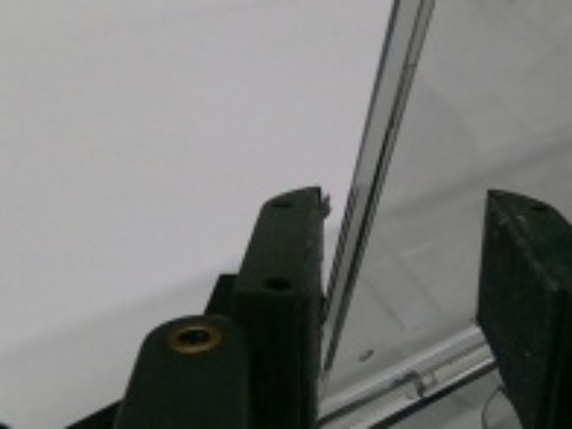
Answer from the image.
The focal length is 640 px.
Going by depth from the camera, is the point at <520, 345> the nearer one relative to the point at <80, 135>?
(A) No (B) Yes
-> B
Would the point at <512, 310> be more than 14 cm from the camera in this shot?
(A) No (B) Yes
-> A
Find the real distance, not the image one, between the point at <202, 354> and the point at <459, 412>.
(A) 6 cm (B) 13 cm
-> B
